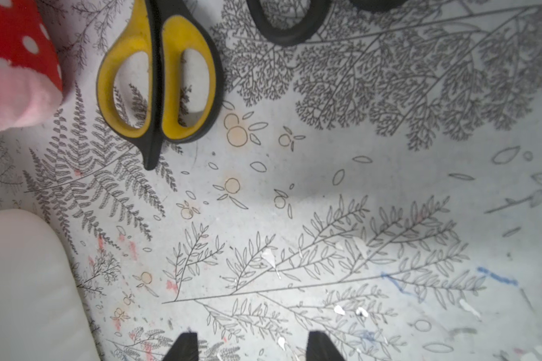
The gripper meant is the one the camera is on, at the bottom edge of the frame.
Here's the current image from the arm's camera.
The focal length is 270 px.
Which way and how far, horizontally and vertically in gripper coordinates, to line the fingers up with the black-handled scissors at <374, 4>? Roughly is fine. 4cm to the right, then 10cm up
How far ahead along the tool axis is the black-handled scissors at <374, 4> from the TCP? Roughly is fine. 6cm
